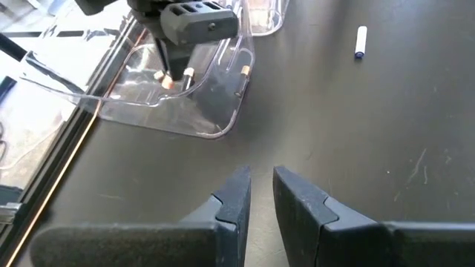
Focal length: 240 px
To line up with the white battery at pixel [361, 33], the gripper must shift right.
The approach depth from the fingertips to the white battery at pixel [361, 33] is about 23.1 centimeters.
